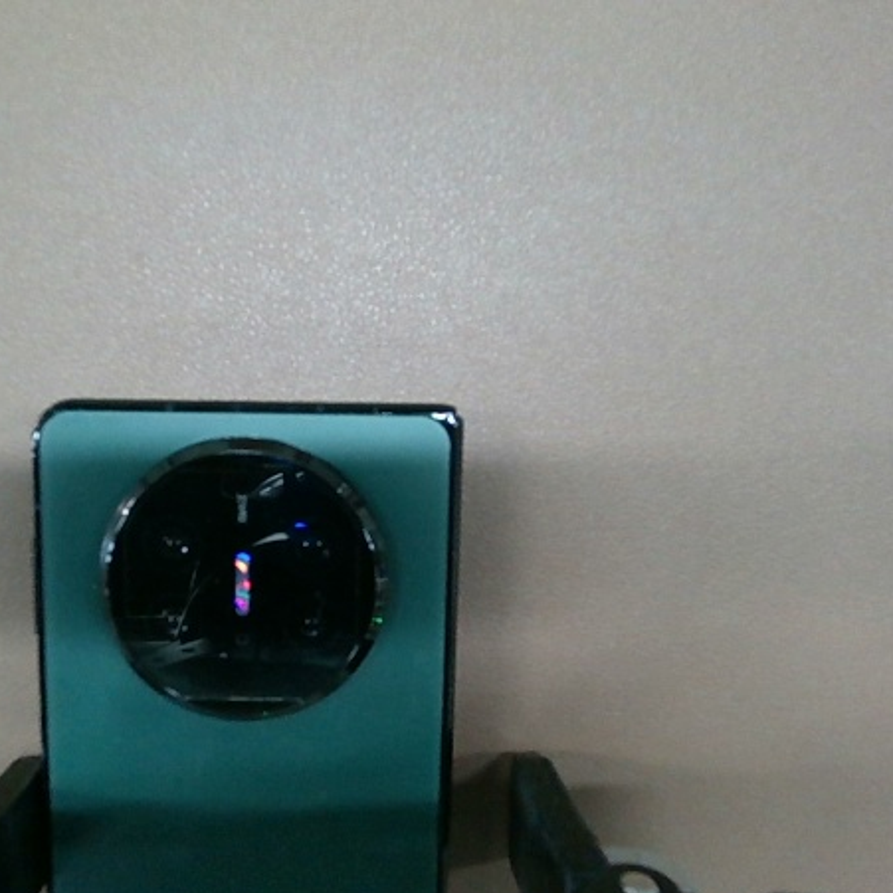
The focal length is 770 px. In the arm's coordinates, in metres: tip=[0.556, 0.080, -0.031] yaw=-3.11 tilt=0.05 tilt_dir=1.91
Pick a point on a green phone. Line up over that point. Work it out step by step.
Green phone: at (244, 577)
Going straight down, the gripper lands at: (284, 774)
Offset right in the picture ~ -0.003 m
Offset up in the picture ~ 0.052 m
Picture right, in the arm's axes = (cos(yaw), sin(yaw)) = (cos(-3.11), sin(-3.11)) = (-1.000, -0.032)
Picture up, in the arm's axes = (-sin(yaw), cos(yaw)) = (0.032, -1.000)
Move = offset right * picture right + offset up * picture up = -0.003 * (-1.000, -0.032) + 0.052 * (0.032, -1.000) = (0.005, -0.052) m
Target = tip + move = (0.556, 0.080) + (0.005, -0.052) = (0.561, 0.028) m
Length of the move = sqrt(0.005**2 + (-0.052)**2) = 0.052 m
Lined up before moving (within 0.02 m)? 0.052 >= 0.02, so no
